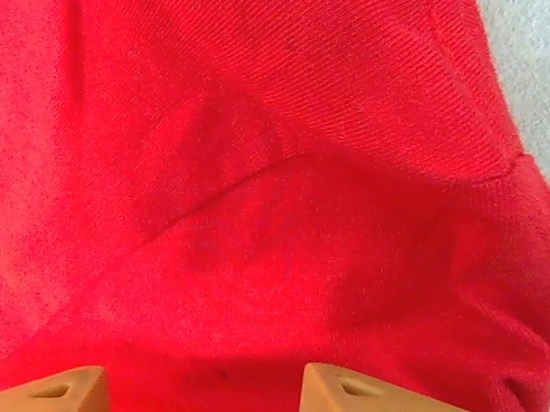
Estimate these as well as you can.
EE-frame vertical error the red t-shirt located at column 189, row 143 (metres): 0.04 up
